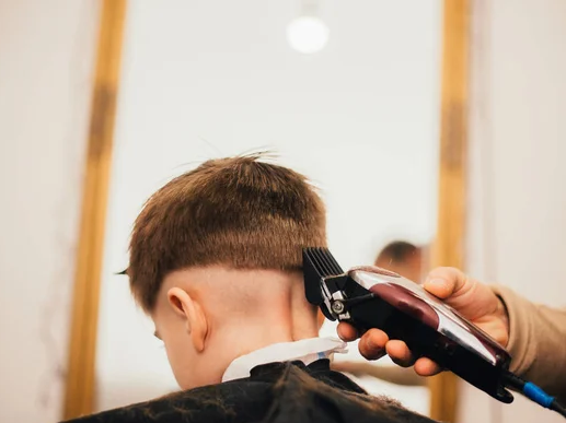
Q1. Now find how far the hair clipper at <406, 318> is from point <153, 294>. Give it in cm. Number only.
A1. 23.8

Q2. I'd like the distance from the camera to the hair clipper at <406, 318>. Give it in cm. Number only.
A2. 51.0

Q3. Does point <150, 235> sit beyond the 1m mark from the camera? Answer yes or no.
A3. No.

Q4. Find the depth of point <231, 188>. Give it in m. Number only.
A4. 0.602

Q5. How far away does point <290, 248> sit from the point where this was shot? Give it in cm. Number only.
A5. 59.4

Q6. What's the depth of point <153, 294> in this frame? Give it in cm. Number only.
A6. 61.6

